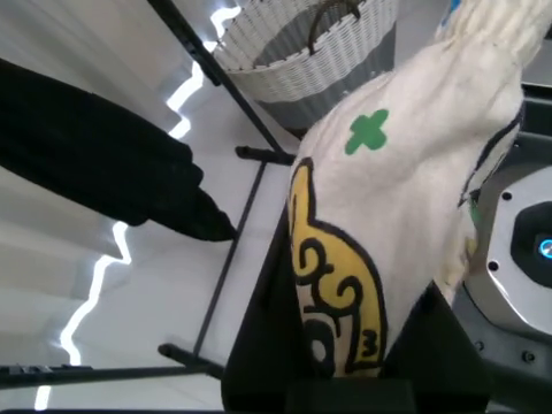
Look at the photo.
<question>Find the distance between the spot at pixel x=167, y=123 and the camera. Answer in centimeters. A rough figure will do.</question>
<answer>157 cm</answer>
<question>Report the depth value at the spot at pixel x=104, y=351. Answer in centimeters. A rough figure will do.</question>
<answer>131 cm</answer>
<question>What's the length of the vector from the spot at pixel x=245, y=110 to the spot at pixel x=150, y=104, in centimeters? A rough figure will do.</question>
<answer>64 cm</answer>
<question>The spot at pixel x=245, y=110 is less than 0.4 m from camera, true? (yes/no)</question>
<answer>no</answer>
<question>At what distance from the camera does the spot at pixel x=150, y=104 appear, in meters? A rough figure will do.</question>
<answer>1.51 m</answer>
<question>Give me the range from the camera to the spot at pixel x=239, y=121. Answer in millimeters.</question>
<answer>1468 mm</answer>
